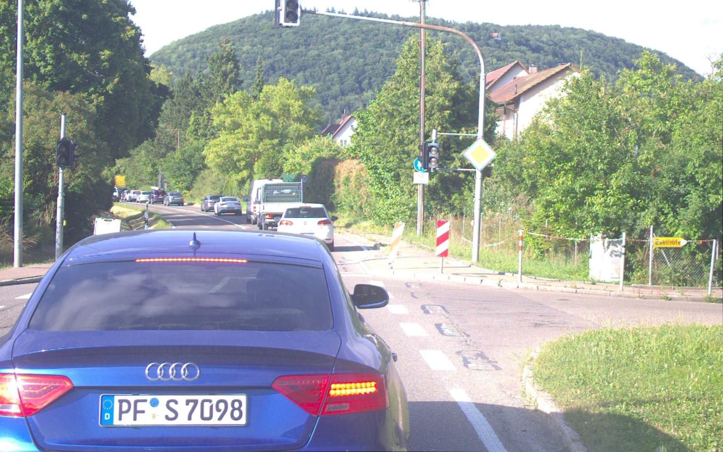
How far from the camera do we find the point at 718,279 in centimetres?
2748

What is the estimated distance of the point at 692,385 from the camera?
10582 millimetres

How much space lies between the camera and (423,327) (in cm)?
1607

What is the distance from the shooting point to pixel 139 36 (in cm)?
7093

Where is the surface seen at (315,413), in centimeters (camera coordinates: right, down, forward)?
(-16, 68, 462)

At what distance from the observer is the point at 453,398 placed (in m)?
10.3

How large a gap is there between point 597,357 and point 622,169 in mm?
16302

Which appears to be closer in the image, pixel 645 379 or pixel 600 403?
pixel 600 403

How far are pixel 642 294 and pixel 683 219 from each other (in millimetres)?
3099

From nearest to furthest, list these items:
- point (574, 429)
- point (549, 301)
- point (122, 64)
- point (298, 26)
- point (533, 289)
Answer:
point (574, 429), point (549, 301), point (533, 289), point (298, 26), point (122, 64)

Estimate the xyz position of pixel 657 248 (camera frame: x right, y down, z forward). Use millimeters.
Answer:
(6347, 576, 27460)

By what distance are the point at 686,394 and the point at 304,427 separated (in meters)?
6.11

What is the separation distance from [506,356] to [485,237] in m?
30.8

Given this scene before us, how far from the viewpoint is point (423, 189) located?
54.5 meters

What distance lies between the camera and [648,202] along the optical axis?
27.8 metres

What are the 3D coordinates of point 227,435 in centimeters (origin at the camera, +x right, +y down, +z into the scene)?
(-48, 77, 468)

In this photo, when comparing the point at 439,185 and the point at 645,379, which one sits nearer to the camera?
the point at 645,379

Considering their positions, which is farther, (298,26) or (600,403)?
(298,26)

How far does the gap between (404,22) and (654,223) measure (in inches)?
313

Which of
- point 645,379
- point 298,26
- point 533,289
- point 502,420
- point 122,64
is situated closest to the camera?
point 502,420

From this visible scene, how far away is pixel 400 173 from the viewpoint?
56269 millimetres

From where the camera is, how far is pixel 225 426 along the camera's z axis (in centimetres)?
464

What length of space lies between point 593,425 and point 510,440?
1.84ft
